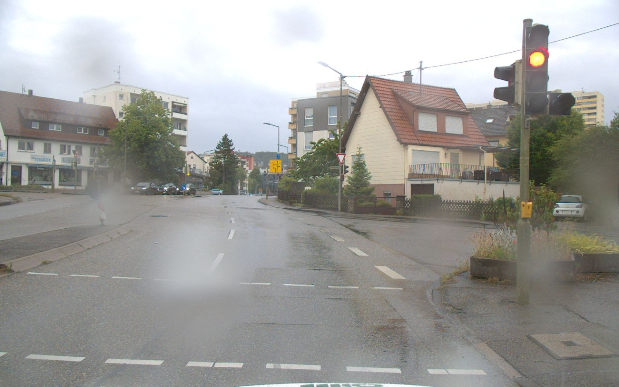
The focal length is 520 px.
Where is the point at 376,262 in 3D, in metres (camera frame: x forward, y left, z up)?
(10.96, -1.29, -1.45)

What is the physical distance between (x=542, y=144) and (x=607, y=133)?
10.1 metres

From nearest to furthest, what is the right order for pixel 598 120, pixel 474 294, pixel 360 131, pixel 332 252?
1. pixel 474 294
2. pixel 332 252
3. pixel 598 120
4. pixel 360 131

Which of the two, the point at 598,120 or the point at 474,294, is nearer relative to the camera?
the point at 474,294

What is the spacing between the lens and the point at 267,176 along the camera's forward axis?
52333 mm

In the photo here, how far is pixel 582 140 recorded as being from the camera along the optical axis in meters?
32.1

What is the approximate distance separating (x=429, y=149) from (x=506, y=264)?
89.9 feet

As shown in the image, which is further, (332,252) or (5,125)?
(5,125)

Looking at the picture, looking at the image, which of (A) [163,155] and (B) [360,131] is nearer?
(B) [360,131]

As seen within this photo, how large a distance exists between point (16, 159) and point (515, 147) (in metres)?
62.0

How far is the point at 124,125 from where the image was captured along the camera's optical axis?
73.0 m

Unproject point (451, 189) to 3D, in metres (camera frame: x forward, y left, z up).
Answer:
(31.65, -8.31, 0.06)

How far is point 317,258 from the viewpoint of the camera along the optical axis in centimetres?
1135

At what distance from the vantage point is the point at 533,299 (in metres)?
6.70

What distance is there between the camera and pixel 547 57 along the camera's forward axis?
6.49 metres

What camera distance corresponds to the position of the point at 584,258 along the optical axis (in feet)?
28.7

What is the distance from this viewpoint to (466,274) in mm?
8887

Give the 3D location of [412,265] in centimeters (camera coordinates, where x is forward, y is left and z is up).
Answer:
(1083, -203, -149)

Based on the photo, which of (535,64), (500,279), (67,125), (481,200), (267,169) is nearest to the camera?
(535,64)

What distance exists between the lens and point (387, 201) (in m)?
33.5

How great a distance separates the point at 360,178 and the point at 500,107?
1309 inches

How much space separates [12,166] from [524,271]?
7549cm

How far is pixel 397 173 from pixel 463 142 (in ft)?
18.6
